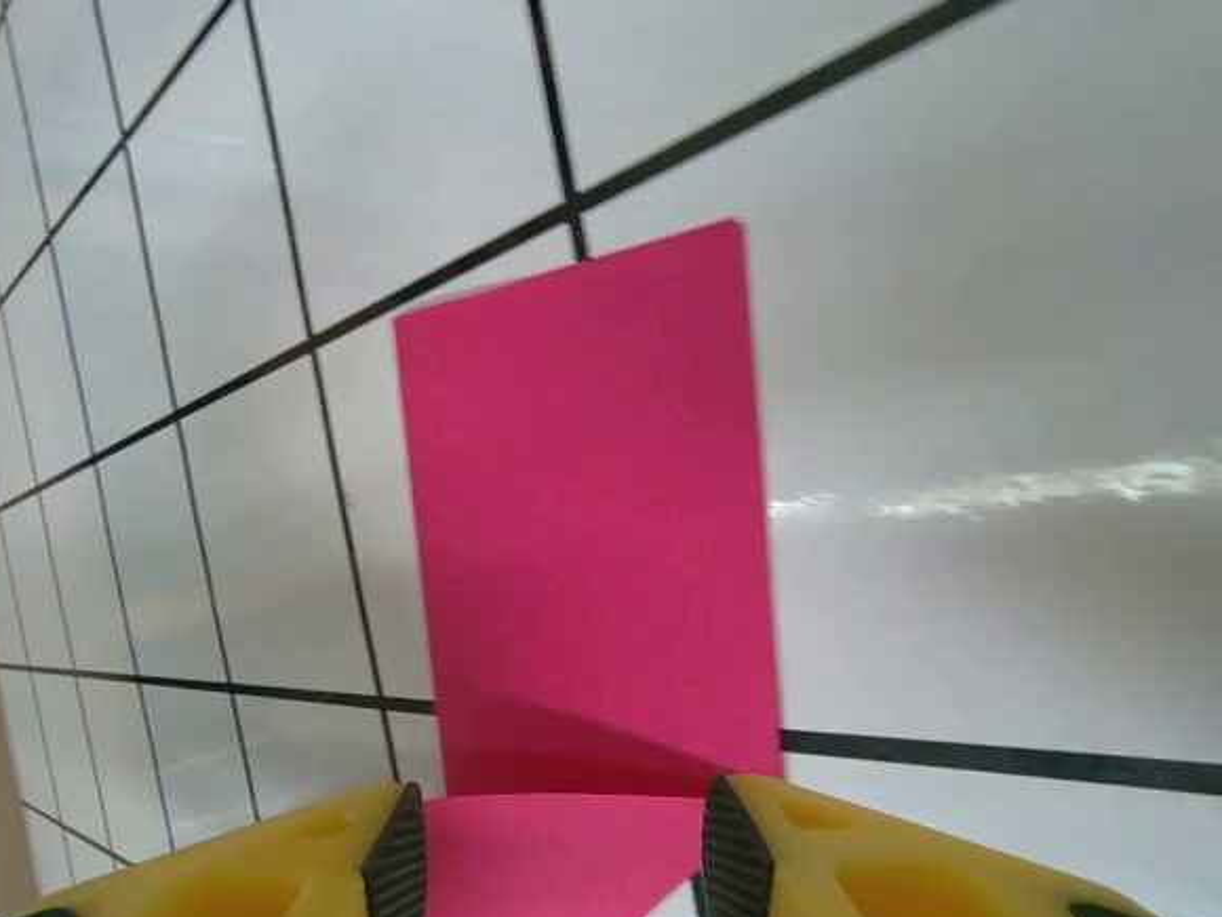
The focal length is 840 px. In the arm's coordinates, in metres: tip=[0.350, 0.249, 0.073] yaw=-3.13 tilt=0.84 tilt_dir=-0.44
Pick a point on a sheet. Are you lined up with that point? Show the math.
Sheet: pixel (590, 528)
Going straight down, the gripper lands at: (825, 688)
Gap right in the picture ≈ -0.050 m
Gap up in the picture ≈ 0.022 m
Picture right, in the arm's axes = (cos(yaw), sin(yaw)) = (cos(-3.13), sin(-3.13)) = (-1.000, -0.012)
Picture up, in the arm's axes = (-sin(yaw), cos(yaw)) = (0.012, -1.000)
Move = gap right × picture right + gap up × picture up = -0.050 × (-1.000, -0.012) + 0.022 × (0.012, -1.000) = (0.050, -0.021) m
Goal = tip + move = (0.350, 0.249) + (0.050, -0.021) = (0.400, 0.228) m
Length of the move = √(0.050² + (-0.021)²) = 0.054 m
Lined up (within 0.02 m)? 0.054 ≥ 0.02, so no
